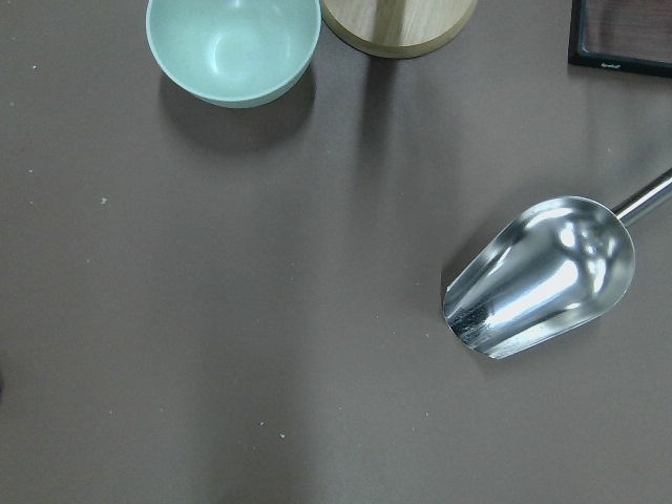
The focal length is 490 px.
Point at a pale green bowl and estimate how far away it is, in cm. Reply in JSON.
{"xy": [236, 53], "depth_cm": 41.6}
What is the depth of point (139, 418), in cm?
39.3
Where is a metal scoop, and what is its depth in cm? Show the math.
Location: (559, 267)
Endpoints: (540, 203), (591, 319)
Size in pixels = sqrt((591 - 540)^2 + (319 - 203)^2) = 127 px
True size ≈ 9.7 cm
Depth = focal length * true size / size in pixels = 490 * 9.7 / 127 = 37.4 cm
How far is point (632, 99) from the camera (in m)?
0.425
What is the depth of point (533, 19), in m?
0.434
